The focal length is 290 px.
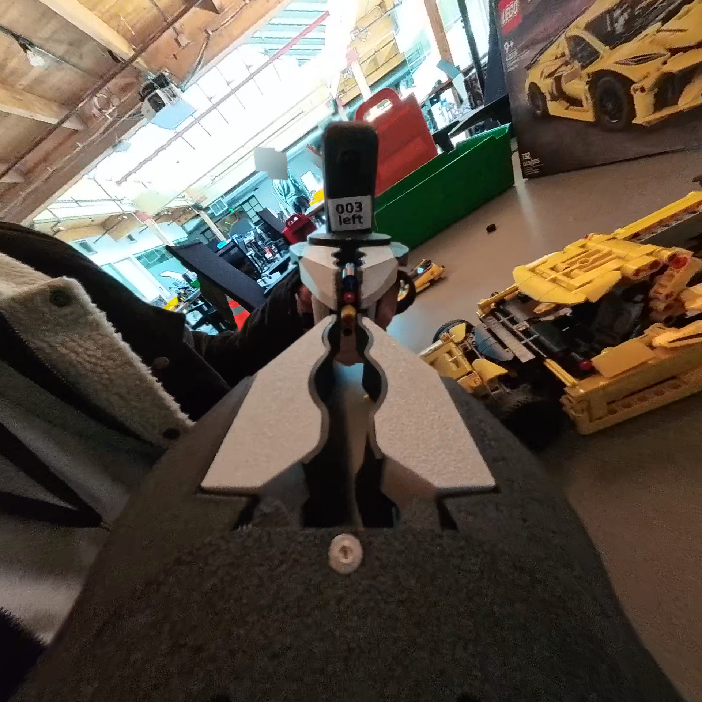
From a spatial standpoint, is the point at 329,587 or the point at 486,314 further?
the point at 486,314

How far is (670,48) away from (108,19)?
17.425 ft

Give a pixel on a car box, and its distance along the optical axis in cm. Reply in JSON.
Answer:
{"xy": [608, 76], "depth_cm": 37.2}

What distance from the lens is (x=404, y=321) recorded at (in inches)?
15.66

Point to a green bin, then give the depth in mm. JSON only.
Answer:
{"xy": [436, 190], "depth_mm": 549}

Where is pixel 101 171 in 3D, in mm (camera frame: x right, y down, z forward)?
(-4074, -2932, 4815)

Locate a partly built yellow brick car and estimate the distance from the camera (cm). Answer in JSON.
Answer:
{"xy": [569, 342], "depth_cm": 17.4}

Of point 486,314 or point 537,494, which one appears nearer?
point 537,494

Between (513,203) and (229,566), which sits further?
(513,203)

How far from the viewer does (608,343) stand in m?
0.18

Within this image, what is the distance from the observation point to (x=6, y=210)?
4.01 metres

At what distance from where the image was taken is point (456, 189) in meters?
0.56

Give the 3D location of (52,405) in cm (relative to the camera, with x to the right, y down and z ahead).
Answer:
(-24.5, 4.5, 24.2)

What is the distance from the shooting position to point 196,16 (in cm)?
369.8

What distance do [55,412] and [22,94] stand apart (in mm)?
5425

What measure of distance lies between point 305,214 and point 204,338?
9.394 ft

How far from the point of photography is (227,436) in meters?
0.07

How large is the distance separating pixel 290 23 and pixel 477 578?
677.3cm

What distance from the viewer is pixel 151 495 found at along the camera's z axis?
0.204 feet

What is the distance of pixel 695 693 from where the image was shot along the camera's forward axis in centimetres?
9.8
